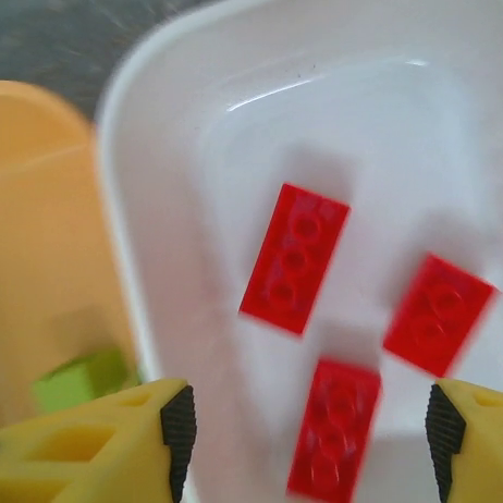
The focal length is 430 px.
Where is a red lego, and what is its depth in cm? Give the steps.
Position in the image: (306, 225)
Edge pixels: (269, 321), (317, 195)
Apparent span = √((317 - 269)² + (321 - 195)²) = 135 px
True span ≈ 6.2 cm
Depth = focal length · true span / apparent span = 430 · 6.2 / 135 = 19.7 cm
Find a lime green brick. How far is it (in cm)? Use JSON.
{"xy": [98, 375], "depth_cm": 21.3}
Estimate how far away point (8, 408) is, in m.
0.251
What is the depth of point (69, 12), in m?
0.229
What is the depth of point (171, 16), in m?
0.219
